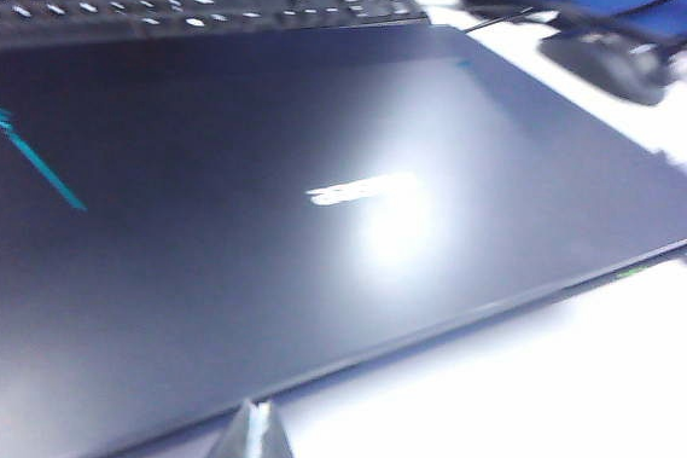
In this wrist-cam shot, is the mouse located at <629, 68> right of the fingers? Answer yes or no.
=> yes
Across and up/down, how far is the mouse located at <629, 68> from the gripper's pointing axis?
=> right 23.4cm and down 3.5cm
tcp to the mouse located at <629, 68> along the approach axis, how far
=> 32.4cm
